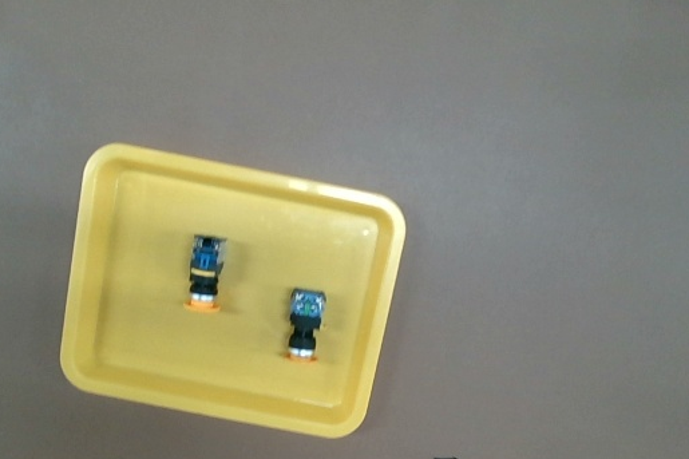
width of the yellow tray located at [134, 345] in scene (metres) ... 0.331
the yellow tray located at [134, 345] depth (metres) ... 0.576
